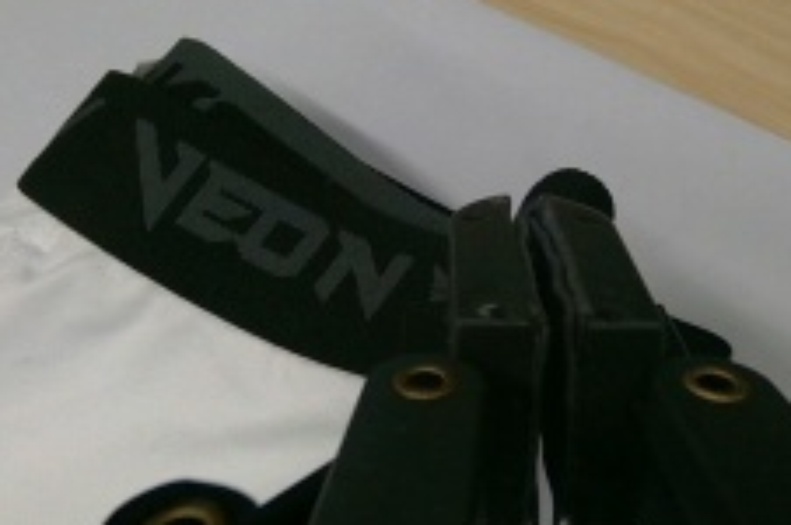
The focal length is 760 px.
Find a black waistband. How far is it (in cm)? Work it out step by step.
Pixel: (187, 169)
Edges: (201, 303), (320, 130)
Apparent size = √((320 - 201)² + (303 - 130)²) = 210 px
Physical size ≈ 4.6 cm
Distance from the camera = focal length × physical size / apparent size = 760 × 4.6 / 210 = 16.6 cm
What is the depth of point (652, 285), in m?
0.178
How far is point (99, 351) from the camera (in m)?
0.187
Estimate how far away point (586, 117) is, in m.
0.211
